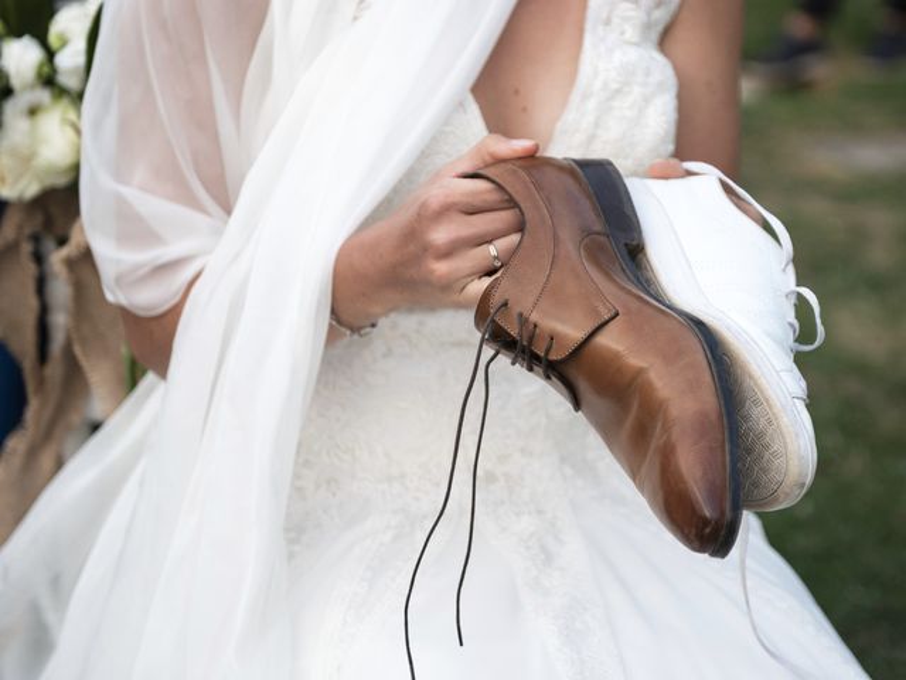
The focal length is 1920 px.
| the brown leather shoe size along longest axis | 1 foot |
